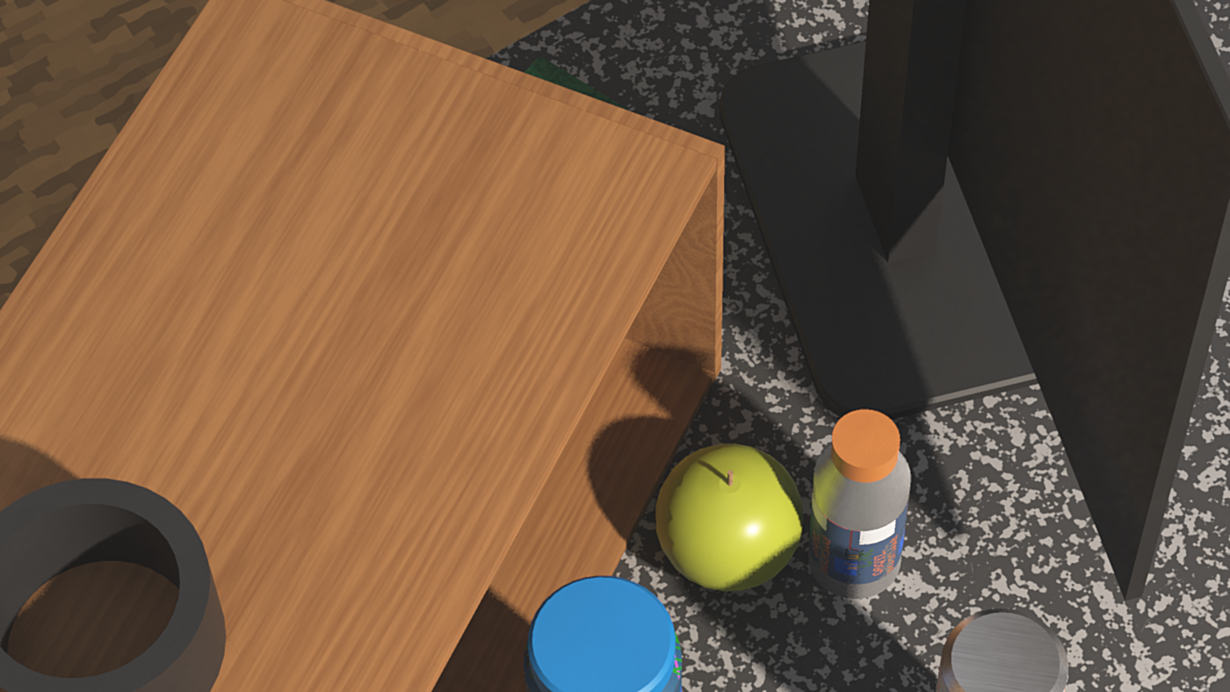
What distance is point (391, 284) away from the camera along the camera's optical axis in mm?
1319

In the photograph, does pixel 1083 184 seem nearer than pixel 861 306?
Yes

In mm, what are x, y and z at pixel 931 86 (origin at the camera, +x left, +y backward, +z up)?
(-146, -1413, 119)

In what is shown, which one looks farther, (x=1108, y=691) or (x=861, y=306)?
(x=861, y=306)

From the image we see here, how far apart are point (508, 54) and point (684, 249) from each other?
0.788ft

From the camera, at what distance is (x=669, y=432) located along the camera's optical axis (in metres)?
1.49

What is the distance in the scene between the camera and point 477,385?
129.1 centimetres

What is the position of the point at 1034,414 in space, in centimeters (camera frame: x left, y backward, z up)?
(-20.4, -149.5, -3.3)

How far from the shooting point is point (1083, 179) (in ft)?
4.11

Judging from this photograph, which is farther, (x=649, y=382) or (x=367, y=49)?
(x=649, y=382)

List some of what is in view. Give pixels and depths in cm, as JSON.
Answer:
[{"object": "monitor", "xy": [1054, 205], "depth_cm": 130.6}]

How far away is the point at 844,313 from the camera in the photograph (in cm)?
151.6

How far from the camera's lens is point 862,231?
1542 mm

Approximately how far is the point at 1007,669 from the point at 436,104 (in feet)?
1.17

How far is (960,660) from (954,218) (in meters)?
0.33

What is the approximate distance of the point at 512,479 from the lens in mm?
1267

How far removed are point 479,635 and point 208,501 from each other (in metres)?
0.21

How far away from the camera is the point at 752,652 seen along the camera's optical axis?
1.43 m
